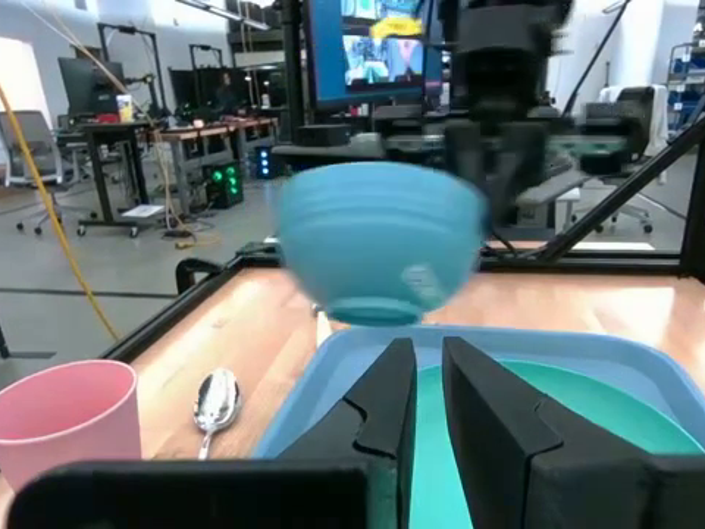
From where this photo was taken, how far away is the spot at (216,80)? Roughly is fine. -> 519 cm
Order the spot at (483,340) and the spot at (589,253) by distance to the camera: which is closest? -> the spot at (483,340)
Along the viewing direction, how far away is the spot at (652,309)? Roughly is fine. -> 60 cm
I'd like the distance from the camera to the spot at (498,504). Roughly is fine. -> 7 cm
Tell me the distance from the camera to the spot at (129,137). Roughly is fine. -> 465 cm
